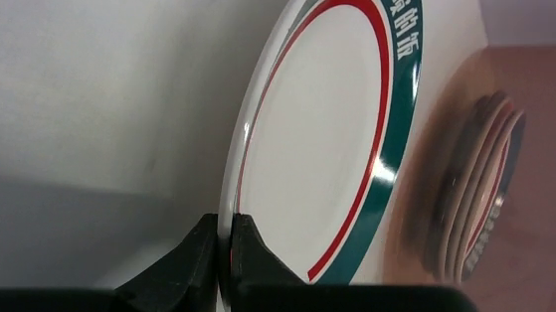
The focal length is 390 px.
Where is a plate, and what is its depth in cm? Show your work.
Position in the image: (494, 180)
Opposite edges: (461, 281), (517, 111)
Size in the image = √((517 − 461)² + (281 − 111)²) = 179 px
Actual size ≈ 16.9 cm
Distance = focal length × actual size ÷ size in the image = 390 × 16.9 ÷ 179 = 36.8 cm
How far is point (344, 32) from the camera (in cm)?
17.5
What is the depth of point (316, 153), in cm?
18.8
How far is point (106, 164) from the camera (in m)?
0.112
